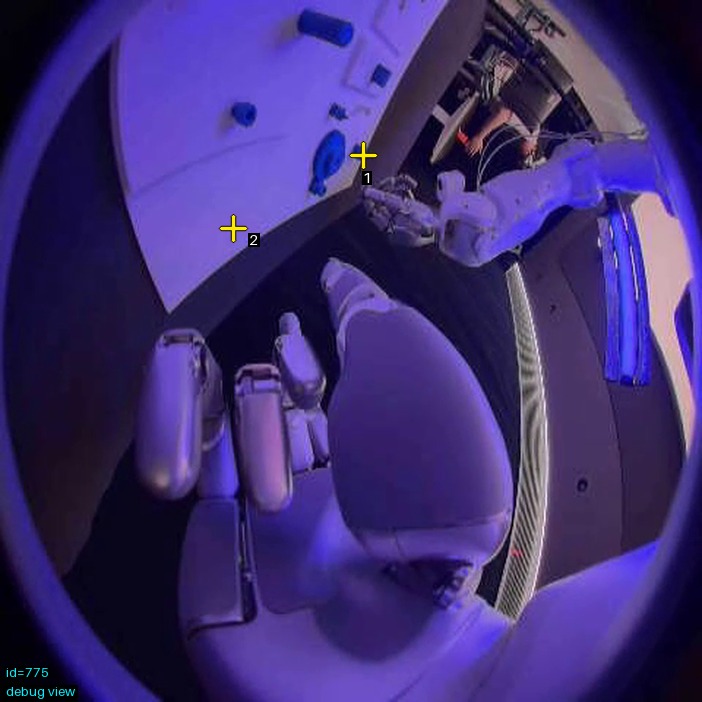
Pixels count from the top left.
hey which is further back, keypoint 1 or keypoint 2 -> keypoint 1
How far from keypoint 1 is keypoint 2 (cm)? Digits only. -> 23.9
